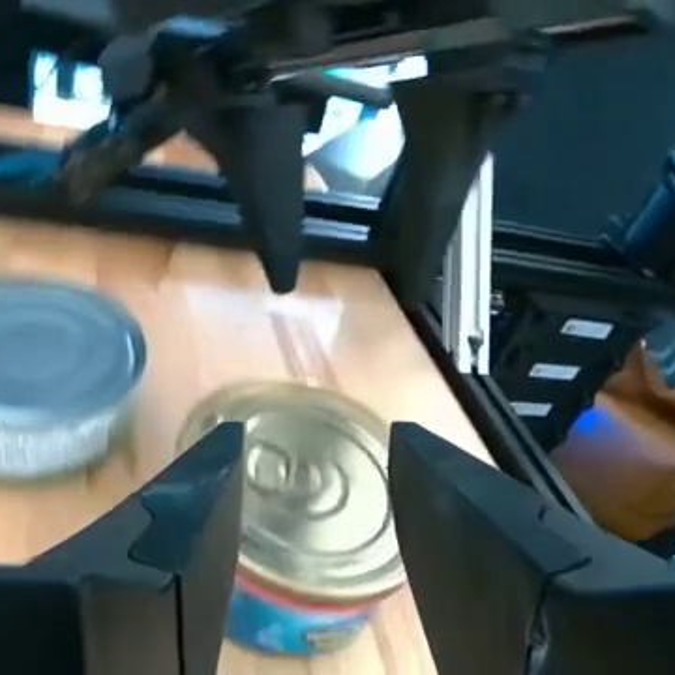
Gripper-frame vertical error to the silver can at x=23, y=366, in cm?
2.5 down
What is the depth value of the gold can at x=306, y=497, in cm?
18.4
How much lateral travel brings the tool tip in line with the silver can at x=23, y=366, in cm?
9.1 left
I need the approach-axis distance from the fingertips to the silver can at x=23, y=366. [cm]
10.1
